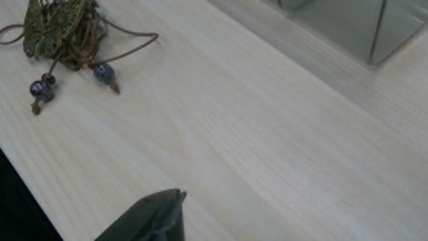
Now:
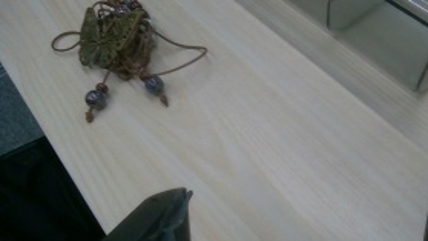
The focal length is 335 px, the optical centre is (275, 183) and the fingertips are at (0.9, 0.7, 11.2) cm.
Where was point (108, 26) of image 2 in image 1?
[53, 15]
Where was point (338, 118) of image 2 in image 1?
[294, 95]
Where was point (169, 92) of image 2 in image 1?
[120, 80]
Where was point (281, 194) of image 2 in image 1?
[238, 173]
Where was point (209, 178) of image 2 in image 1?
[163, 163]
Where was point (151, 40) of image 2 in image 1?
[98, 27]
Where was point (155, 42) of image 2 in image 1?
[105, 30]
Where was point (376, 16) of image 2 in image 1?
out of view
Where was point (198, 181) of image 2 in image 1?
[152, 166]
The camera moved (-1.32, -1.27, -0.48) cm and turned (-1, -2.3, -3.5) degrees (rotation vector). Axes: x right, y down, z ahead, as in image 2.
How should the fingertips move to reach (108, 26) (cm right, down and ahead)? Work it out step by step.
Match in image 1: (53, 15)
Lens distortion: small
With the camera's turn undone = (53, 15) rotated by (1, 2.3, 3.5) degrees = (80, -1)
Parallax in x = 80 − 108 = -28 px
Pixels from centre = 80 − 275 = -195 px
Depth = (focal length × move right − pixels from centre × move ahead) / parallax = (335 × (-1.32) − (-195) × (-0.48)) / (-28) = (-442.2 − 93.6) / (-28) = -535.8 / (-28) = 19.1 cm
Right of the camera ≈ -9.6 cm
Down from the camera ≈ -9.1 cm
Offset = (right, down, depth) − fingertips = (-9.6, -9.1, 19.1) − (0.9, 0.7, 11.2) = (-10.5, -9.8, 7.9) cm
If I closed now, would that point be between the fingertips? no
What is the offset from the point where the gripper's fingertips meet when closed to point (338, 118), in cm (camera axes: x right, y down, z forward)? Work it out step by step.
Match in image 1: (294, 95)
Lens distortion: small
With the camera's turn undone = (294, 95) rotated by (1, 2.3, 3.5) degrees = (313, 90)
Parallax in y = 90 − 118 = -28 px
Pixels from centre = 90 − 183 = -93 px
Depth = (focal length × move down − pixels from centre × move ahead) / parallax = (335 × (-1.27) − (-93) × (-0.48)) / (-28) = (-425.45 − 44.64) / (-28) = -470.09 / (-28) = 16.8 cm
Right of the camera = (x − centre x) × depth / focal length = (338 − 275) × 16.8 / 335 = 3.2 cm
Down from the camera = (y − centre y) × depth / focal length = (118 − 183) × 16.8 / 335 = -3.3 cm
Offset = (right, down, depth) − fingertips = (3.2, -3.3, 16.8) − (0.9, 0.7, 11.2) = (2.3, -4.0, 5.6) cm
If I closed now, would that point be between the fingertips? no
